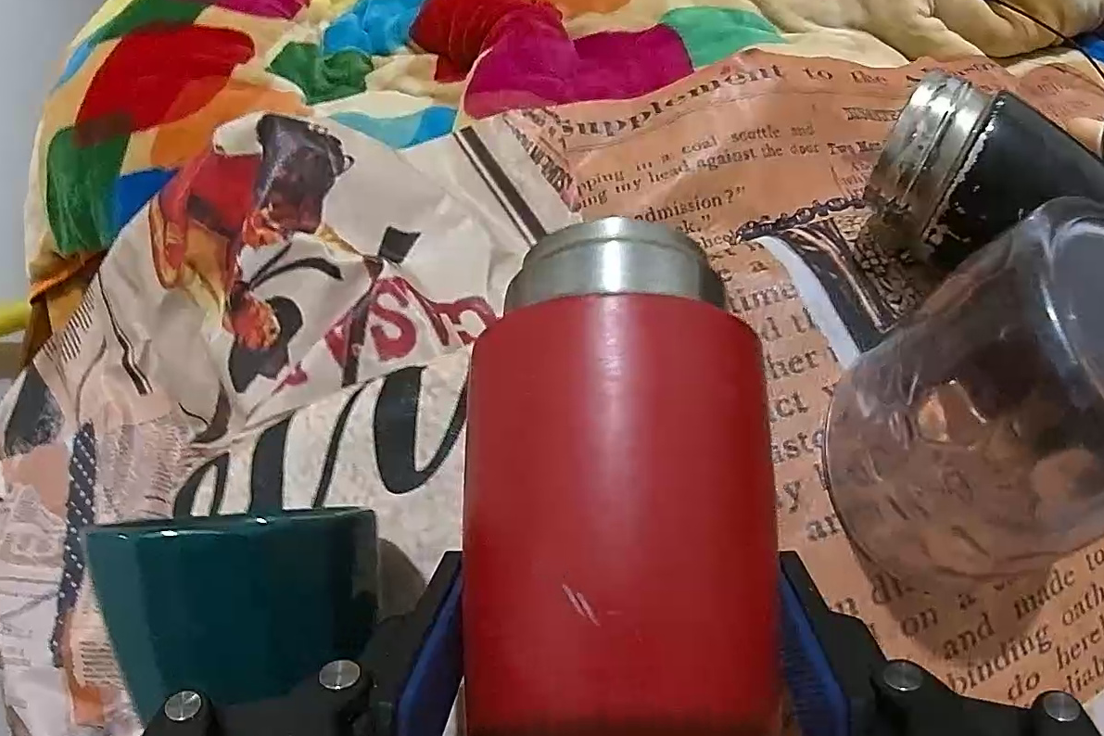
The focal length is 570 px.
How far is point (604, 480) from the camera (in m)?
0.09
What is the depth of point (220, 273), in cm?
25.4
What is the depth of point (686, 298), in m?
0.10
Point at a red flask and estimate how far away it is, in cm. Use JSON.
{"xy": [619, 502], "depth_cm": 8.8}
